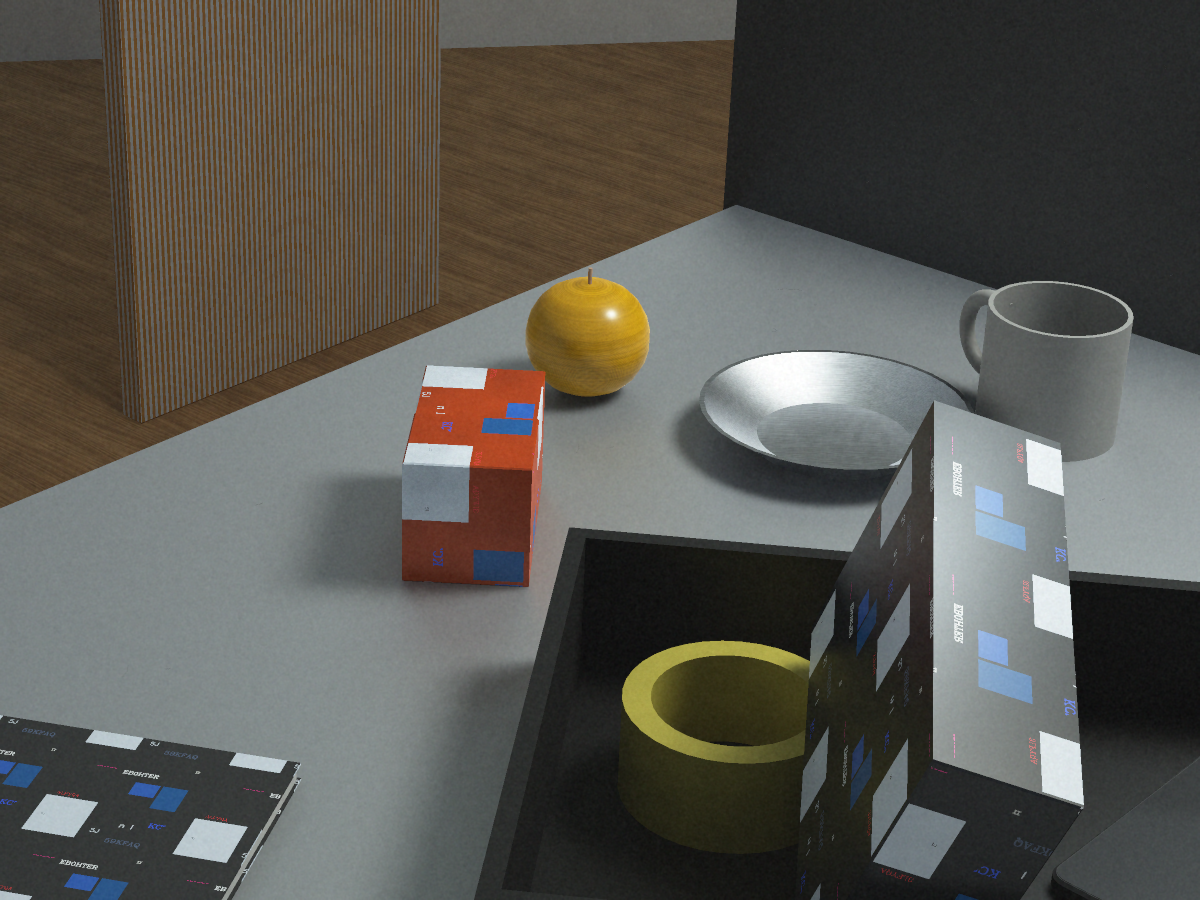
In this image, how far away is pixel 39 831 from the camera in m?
1.04

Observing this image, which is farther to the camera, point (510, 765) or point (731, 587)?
point (731, 587)

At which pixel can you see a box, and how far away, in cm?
[946, 679], 88.3 cm

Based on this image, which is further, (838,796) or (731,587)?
(731,587)

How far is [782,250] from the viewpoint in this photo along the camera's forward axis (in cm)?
170.5

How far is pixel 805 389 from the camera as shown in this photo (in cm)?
147.5

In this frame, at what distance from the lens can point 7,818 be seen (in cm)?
104.4

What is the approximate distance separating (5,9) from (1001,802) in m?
3.85

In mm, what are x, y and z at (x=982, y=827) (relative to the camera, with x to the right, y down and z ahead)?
(139, 138, 866)

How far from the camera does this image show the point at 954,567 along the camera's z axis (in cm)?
93.5

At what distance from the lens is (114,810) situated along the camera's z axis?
3.453 ft

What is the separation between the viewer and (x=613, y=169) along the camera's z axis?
158.69 inches

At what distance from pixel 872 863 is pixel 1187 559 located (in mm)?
496

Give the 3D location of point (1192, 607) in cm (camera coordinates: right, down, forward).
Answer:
(28.4, 7.5, 113.7)

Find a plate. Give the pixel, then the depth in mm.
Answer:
(825, 410), 1460 mm

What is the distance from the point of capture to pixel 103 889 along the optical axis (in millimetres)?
1002

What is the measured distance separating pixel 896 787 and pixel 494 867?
159mm

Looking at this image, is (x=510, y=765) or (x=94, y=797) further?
(x=94, y=797)

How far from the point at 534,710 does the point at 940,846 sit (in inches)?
8.39
